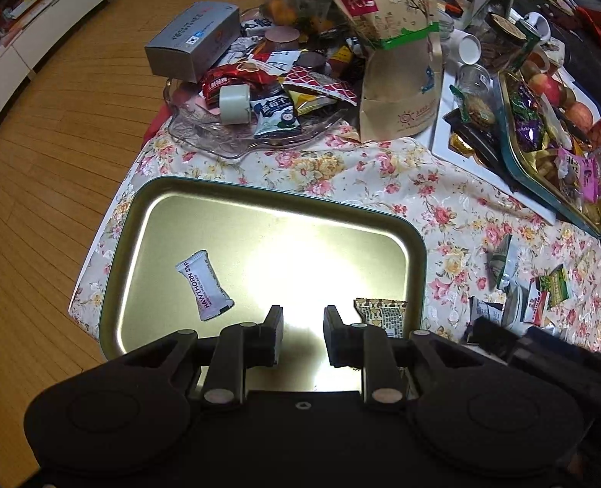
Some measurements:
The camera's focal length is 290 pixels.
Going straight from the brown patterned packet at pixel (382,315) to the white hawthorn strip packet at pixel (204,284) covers 0.171 meters.
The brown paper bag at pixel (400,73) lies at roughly 0.253 meters from the camera.
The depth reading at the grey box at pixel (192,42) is 0.258 meters.
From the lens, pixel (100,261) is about 0.267 meters away.
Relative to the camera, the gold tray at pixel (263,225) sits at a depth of 0.289 meters.
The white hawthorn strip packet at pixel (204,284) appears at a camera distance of 0.260 meters.
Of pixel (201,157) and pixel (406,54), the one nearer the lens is pixel (406,54).
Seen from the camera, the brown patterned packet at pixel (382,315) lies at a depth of 0.253 meters.
